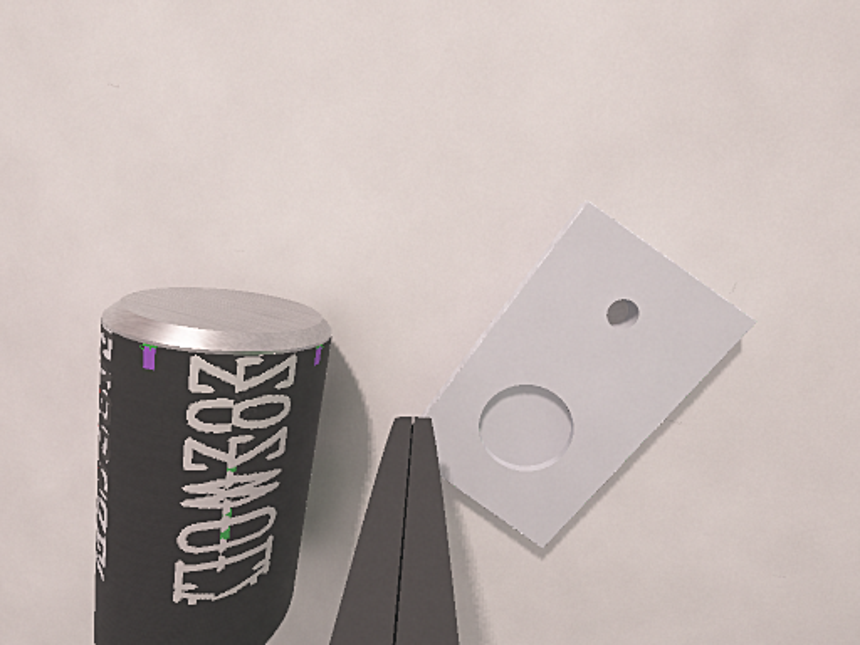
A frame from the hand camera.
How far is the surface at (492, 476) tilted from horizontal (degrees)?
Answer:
0
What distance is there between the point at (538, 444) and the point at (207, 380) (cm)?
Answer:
11.8
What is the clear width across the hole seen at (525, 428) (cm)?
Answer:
3.6
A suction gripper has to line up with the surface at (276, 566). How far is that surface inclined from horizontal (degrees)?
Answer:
72
